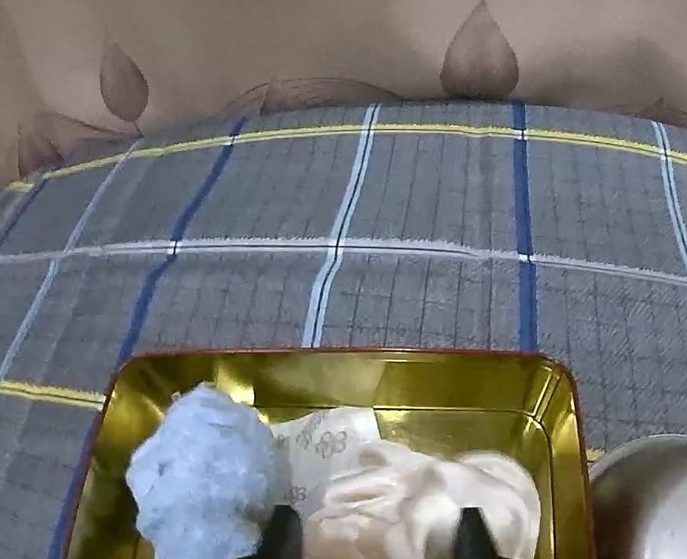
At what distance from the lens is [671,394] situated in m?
0.184

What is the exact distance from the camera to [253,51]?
13.08 inches

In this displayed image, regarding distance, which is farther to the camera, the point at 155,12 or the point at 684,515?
the point at 155,12

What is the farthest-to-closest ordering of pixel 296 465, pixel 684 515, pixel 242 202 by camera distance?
pixel 242 202 > pixel 296 465 > pixel 684 515

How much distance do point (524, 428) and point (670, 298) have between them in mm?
119

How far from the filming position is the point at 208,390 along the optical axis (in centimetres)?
16.2

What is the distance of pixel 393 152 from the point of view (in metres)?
0.315

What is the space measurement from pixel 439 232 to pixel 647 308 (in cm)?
12.0

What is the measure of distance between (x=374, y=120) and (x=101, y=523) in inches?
11.69

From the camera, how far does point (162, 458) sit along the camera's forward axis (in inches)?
5.89

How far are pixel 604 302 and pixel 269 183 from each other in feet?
0.708

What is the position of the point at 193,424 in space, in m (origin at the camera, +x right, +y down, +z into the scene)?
(-0.050, 0.046, 0.149)

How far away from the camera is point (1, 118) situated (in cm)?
37.2

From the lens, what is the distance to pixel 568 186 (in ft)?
0.911

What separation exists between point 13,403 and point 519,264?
30.3 centimetres

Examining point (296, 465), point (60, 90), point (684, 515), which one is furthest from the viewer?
point (60, 90)

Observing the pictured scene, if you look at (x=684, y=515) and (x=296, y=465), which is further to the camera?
(x=296, y=465)

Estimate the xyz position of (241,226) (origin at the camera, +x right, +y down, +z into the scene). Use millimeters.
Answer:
(-62, -34, 293)

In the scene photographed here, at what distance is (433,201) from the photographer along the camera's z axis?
0.282 metres

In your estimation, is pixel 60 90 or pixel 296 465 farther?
pixel 60 90

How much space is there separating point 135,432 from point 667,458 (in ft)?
0.684

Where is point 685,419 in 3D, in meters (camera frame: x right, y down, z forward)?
(0.157, 0.056, 0.175)

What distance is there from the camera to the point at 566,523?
13.0cm
